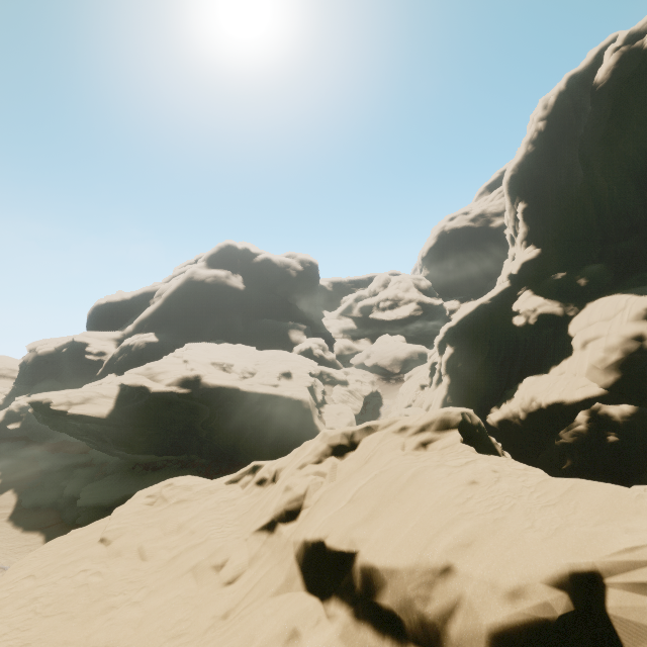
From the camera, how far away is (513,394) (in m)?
30.7

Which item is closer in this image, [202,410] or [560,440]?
[560,440]

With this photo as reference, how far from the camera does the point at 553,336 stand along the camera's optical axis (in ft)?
102

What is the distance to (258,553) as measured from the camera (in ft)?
35.6

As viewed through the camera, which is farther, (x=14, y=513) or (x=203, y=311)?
(x=203, y=311)

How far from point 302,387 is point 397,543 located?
122ft

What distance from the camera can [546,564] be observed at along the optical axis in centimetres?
563

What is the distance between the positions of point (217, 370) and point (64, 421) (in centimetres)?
1795

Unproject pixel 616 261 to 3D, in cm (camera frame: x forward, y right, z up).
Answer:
(3189, 2885, 613)

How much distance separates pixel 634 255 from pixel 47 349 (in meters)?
96.3

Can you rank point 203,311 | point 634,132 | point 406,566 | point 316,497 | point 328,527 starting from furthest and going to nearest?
point 203,311
point 634,132
point 316,497
point 328,527
point 406,566

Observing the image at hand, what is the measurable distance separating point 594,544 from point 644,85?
1534 inches

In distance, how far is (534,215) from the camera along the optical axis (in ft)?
119

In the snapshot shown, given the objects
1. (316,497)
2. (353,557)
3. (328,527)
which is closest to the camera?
(353,557)

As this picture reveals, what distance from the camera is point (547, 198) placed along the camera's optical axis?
35156 millimetres

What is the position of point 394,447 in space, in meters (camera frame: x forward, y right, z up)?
(12.23, 2.69, -4.68)

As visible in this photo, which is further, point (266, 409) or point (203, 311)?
point (203, 311)

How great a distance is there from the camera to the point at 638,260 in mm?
31078

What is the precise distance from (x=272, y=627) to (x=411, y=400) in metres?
43.8

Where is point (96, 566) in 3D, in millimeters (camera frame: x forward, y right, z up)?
(11336, -7953, -8520)

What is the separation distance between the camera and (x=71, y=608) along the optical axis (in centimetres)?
993

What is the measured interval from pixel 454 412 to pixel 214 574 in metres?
10.1

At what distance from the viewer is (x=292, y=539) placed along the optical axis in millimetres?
10383
